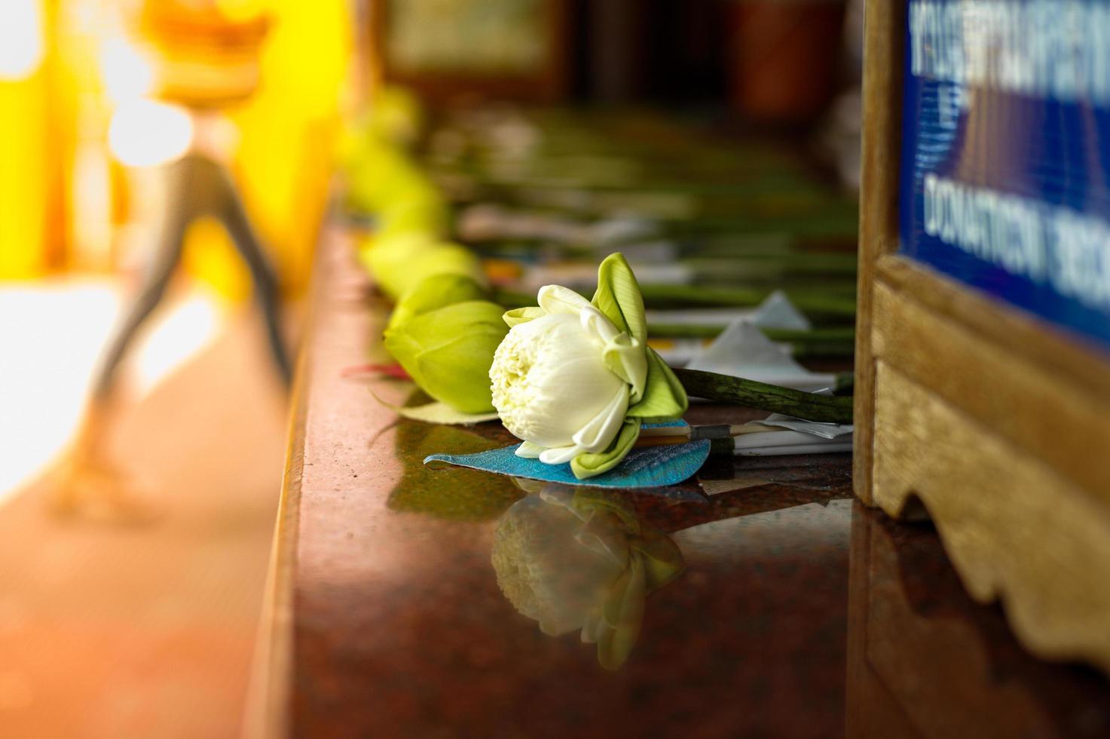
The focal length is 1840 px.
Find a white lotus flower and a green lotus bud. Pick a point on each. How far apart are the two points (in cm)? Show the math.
White lotus flower: at (565, 379), depth: about 70.9 cm
Green lotus bud: at (451, 352), depth: about 80.5 cm
Difference across the image: about 5.1 cm
Depth difference = 80.5 - 70.9 = 9.6 cm
Total distance = sqrt(difference across the image^2 + depth difference^2) = sqrt(5.1^2 + 9.6^2) = 10.9 cm
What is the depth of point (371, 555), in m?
0.676
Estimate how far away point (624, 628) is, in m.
0.632
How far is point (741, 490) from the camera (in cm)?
74.3
